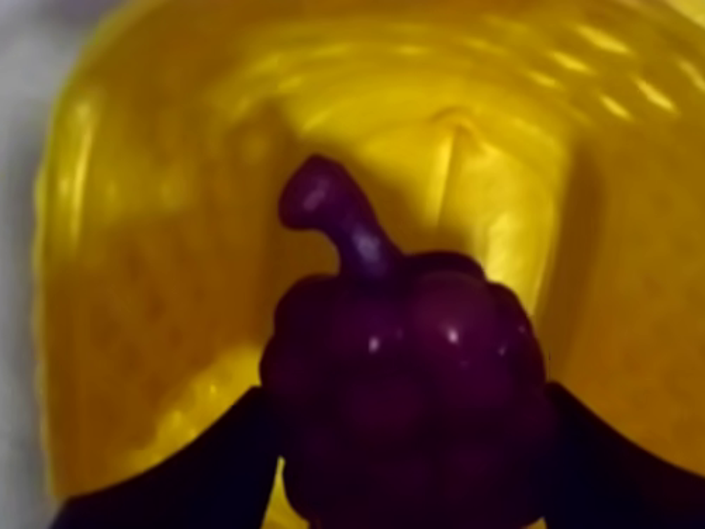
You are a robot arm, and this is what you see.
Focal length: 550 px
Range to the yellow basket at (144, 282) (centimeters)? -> Approximately 13.5 cm
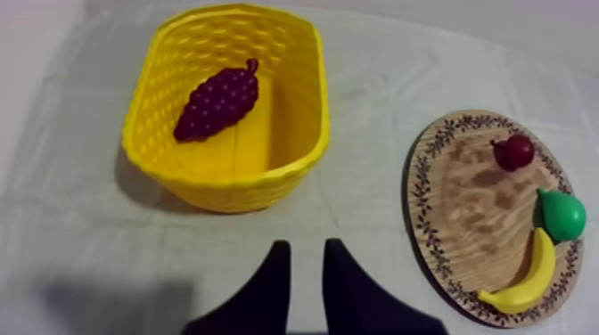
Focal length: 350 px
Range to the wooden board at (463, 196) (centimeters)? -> Approximately 41.8 cm
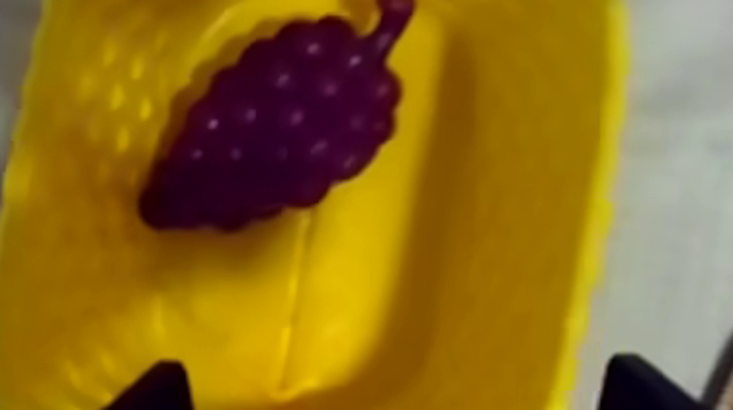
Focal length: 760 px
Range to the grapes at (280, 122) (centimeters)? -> Approximately 27.8 cm
